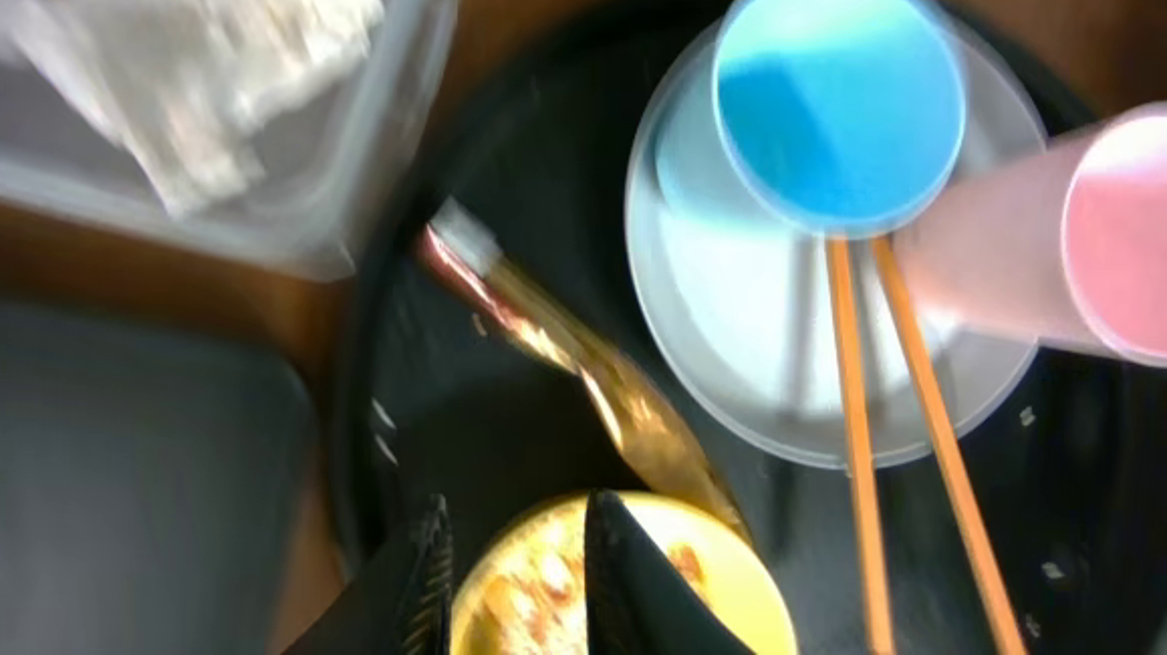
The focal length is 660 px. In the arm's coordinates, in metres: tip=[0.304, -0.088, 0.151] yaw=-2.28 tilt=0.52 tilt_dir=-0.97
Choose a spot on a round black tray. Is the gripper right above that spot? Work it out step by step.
Round black tray: pixel (466, 424)
Going straight down, the gripper lands at: (461, 401)
Offset right in the picture ≈ 0.002 m
Offset up in the picture ≈ -0.009 m
Picture right, in the arm's axes = (cos(yaw), sin(yaw)) = (cos(-2.28), sin(-2.28)) = (-0.651, -0.759)
Picture up, in the arm's axes = (-sin(yaw), cos(yaw)) = (0.759, -0.651)
Move = offset right × picture right + offset up × picture up = 0.002 × (-0.651, -0.759) + (-0.009) × (0.759, -0.651) = (-0.008, 0.004) m
Goal = tip + move = (0.304, -0.088) + (-0.008, 0.004) = (0.296, -0.084) m
Distance to move = √((-0.008)² + 0.004²) = 0.009 m
Lined up (within 0.02 m)? 0.009 < 0.02, so yes
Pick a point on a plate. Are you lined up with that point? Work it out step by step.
Plate: pixel (730, 285)
Going straight down, the gripper lands at: (461, 401)
Offset right in the picture ≈ 0.110 m
Offset up in the picture ≈ 0.047 m
Picture right, in the arm's axes = (cos(yaw), sin(yaw)) = (cos(-2.28), sin(-2.28)) = (-0.651, -0.759)
Picture up, in the arm's axes = (-sin(yaw), cos(yaw)) = (0.759, -0.651)
Move = offset right × picture right + offset up × picture up = 0.110 × (-0.651, -0.759) + 0.047 × (0.759, -0.651) = (-0.036, -0.114) m
Goal = tip + move = (0.304, -0.088) + (-0.036, -0.114) = (0.268, -0.202) m
Distance to move = √((-0.036)² + (-0.114)²) = 0.120 m
Lined up (within 0.02 m)? 0.120 ≥ 0.02, so no
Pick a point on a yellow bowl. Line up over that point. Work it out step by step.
Yellow bowl: pixel (738, 593)
Going straight down, the gripper lands at: (461, 401)
Offset right in the picture ≈ 0.095 m
Offset up in the picture ≈ -0.063 m
Picture right, in the arm's axes = (cos(yaw), sin(yaw)) = (cos(-2.28), sin(-2.28)) = (-0.651, -0.759)
Picture up, in the arm's axes = (-sin(yaw), cos(yaw)) = (0.759, -0.651)
Move = offset right × picture right + offset up × picture up = 0.095 × (-0.651, -0.759) + (-0.063) × (0.759, -0.651) = (-0.110, -0.031) m
Goal = tip + move = (0.304, -0.088) + (-0.110, -0.031) = (0.194, -0.119) m
Distance to move = √((-0.110)² + (-0.031)²) = 0.114 m
Lined up before moving (within 0.02 m)? 0.114 ≥ 0.02, so no
